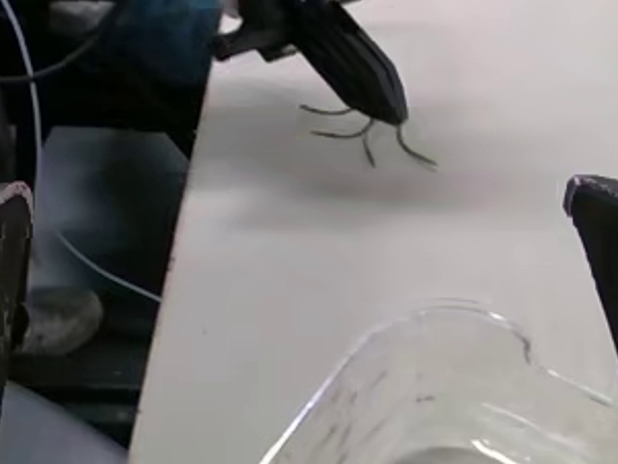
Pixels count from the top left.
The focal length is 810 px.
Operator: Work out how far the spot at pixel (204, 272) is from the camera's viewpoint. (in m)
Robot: 0.425
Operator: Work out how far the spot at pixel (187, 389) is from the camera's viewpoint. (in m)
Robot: 0.379
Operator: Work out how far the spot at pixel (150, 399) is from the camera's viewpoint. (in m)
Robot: 0.378
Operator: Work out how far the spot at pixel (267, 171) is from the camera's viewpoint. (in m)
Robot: 0.464
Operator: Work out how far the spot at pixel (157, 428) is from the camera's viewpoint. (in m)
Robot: 0.367
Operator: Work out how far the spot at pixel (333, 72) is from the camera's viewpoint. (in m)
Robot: 0.436
